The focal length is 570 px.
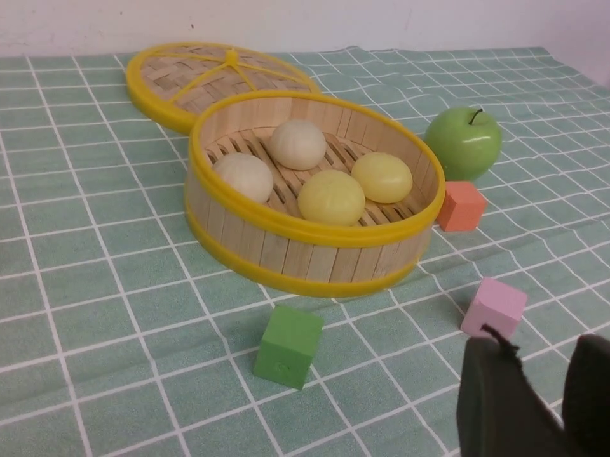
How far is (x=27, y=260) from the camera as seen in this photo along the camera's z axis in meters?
0.398

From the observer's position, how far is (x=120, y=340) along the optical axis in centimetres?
36.2

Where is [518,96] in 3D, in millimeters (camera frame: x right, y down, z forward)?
(321, -199, 866)

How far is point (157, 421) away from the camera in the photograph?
323 millimetres

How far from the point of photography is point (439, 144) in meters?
0.578

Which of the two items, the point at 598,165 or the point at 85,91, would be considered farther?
the point at 598,165

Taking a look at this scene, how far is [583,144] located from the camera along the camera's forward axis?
2.527 feet

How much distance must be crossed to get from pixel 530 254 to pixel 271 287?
254 millimetres

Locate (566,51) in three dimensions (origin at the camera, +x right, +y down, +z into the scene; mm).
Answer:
(506, -344, 1112)

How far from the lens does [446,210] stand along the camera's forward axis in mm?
521

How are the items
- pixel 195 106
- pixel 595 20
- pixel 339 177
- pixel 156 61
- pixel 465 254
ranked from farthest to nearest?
pixel 595 20 → pixel 156 61 → pixel 195 106 → pixel 465 254 → pixel 339 177

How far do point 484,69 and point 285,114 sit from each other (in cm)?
50.0

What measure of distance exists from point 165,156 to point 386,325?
26.1 centimetres

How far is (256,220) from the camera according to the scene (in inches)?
15.65

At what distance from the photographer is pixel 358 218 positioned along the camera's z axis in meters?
0.451

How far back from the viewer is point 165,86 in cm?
61.9

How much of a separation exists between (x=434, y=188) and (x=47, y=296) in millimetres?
305

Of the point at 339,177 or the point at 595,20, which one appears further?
the point at 595,20

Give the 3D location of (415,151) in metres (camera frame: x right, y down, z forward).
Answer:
(0.102, -0.071, 0.528)

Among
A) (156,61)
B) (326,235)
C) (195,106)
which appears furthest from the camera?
(156,61)

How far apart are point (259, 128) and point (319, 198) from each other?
150mm

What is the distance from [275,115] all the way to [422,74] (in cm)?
37.3

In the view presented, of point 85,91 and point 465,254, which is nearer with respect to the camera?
point 465,254
